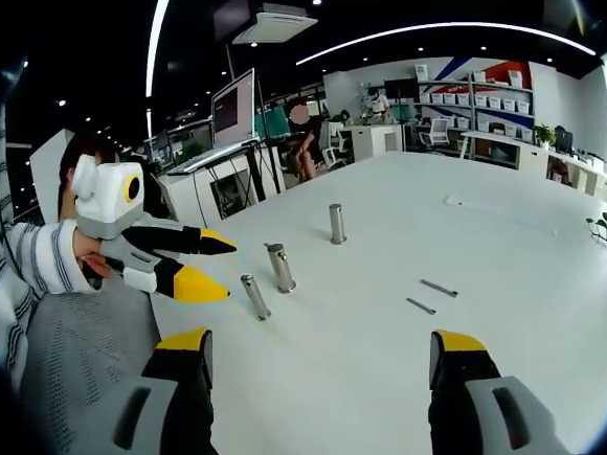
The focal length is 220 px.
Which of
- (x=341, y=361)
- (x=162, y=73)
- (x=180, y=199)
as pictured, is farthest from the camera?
(x=162, y=73)

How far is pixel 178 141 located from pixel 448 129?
616.9cm

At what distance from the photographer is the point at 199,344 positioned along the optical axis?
8.4 cm

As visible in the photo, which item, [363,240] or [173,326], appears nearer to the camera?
[173,326]

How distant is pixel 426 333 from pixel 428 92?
18.772ft

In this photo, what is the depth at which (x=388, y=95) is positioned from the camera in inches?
127.11

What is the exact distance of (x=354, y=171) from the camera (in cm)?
77.5

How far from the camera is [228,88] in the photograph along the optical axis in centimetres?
68.6

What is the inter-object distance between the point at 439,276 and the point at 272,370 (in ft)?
0.759

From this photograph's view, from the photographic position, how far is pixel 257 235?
44.5 centimetres

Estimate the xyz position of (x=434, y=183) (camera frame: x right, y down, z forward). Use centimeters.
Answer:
(37.5, -13.0, 55.0)

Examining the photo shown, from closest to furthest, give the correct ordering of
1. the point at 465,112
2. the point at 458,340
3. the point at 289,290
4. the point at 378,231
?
1. the point at 458,340
2. the point at 289,290
3. the point at 378,231
4. the point at 465,112

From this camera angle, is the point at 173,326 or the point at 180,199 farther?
the point at 180,199

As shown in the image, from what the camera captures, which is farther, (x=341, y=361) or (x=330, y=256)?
(x=330, y=256)

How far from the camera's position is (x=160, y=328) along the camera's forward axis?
0.806 feet

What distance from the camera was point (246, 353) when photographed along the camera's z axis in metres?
0.205

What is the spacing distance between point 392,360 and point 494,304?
147 millimetres

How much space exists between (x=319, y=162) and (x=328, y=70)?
15.326 feet

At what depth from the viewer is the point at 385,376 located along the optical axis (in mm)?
155

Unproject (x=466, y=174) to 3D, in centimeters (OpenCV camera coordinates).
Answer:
(55.6, -19.1, 59.9)

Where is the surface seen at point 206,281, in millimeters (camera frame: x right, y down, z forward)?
(-79, 43, 164)

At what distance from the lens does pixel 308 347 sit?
7.91 inches

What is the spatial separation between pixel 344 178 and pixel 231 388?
659mm
